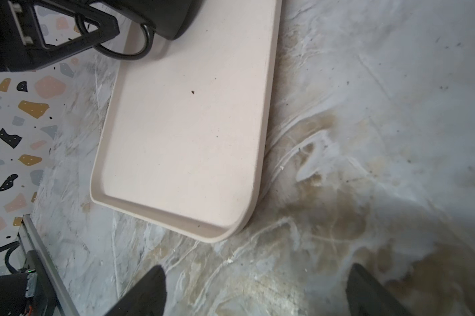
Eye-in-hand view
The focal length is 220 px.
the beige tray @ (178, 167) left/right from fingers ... Left: 2.8in
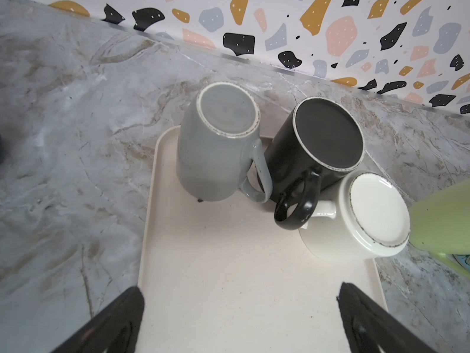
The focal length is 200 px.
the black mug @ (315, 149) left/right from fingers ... Right: 2.5in
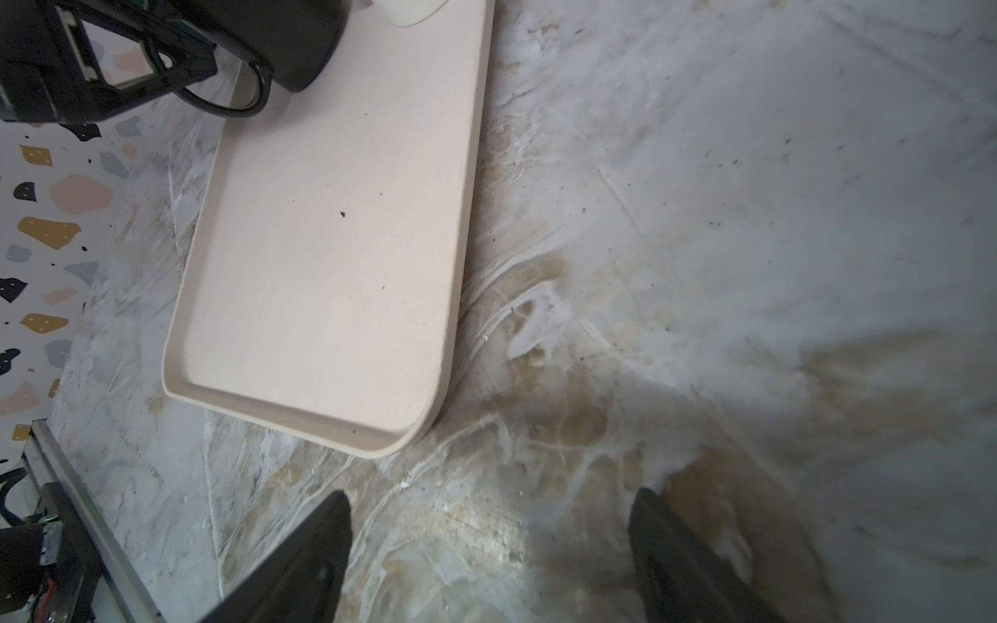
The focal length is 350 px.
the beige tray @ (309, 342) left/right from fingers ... Left: 4.0in
